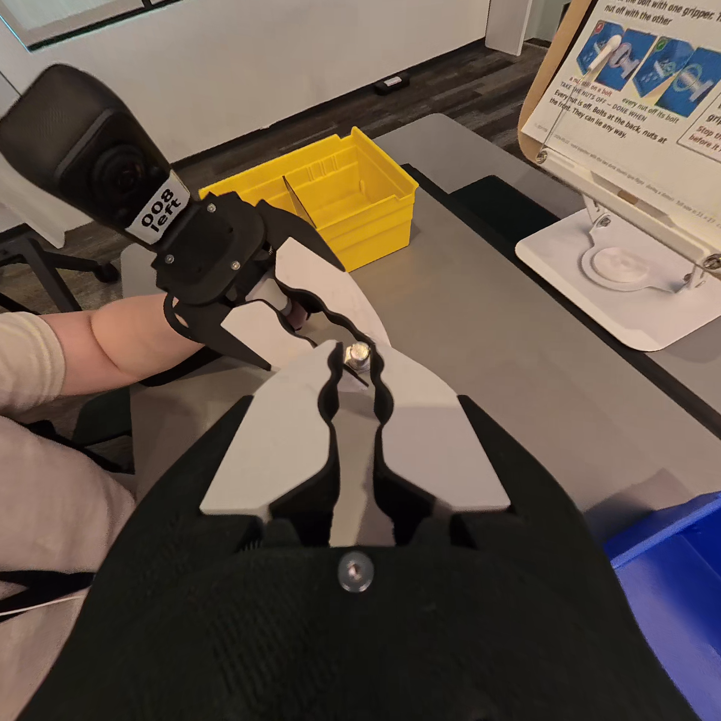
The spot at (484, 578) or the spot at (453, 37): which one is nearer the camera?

The spot at (484, 578)

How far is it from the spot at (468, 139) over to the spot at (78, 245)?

2556 mm

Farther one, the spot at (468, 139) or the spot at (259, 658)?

The spot at (468, 139)

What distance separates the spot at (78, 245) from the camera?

2026 mm

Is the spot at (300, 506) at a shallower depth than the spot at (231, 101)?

Yes

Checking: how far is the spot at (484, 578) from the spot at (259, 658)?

35 mm

